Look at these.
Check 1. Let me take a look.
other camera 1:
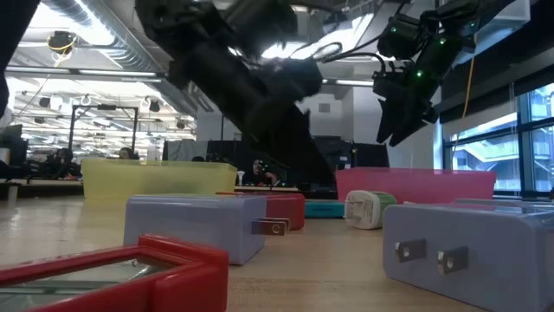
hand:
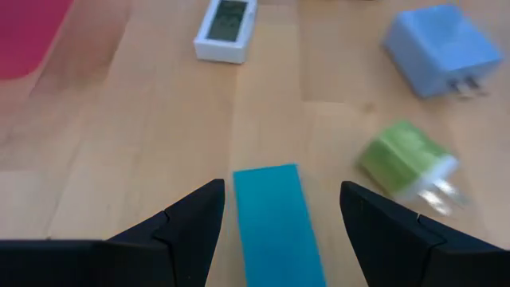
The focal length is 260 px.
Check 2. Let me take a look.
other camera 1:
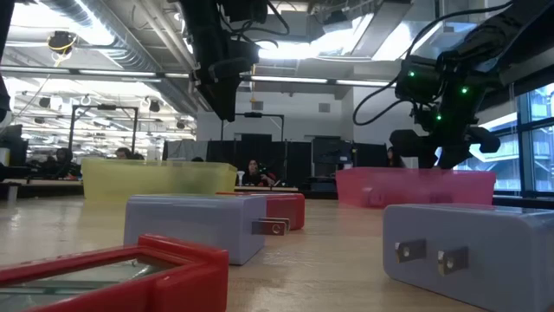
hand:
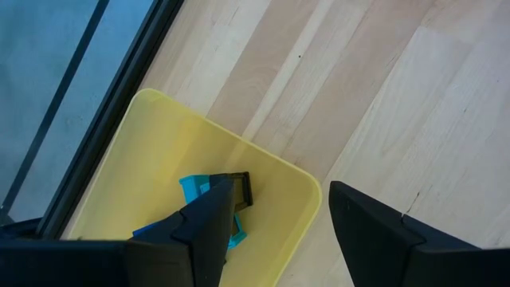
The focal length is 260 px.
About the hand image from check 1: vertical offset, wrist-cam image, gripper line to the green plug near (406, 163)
0.6cm up
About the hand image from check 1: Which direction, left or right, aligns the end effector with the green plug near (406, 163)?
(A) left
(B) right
(B) right
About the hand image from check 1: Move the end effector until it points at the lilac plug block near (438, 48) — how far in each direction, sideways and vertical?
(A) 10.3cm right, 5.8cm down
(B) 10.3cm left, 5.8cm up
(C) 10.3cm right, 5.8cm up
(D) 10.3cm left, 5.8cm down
(C) 10.3cm right, 5.8cm up
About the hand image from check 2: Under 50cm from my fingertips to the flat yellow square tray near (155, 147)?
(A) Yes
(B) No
(A) Yes
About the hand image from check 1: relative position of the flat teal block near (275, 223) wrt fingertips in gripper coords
0.2cm left, 2.0cm down, 0.4cm forward
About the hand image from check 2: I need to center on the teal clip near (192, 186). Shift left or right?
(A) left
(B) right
(A) left
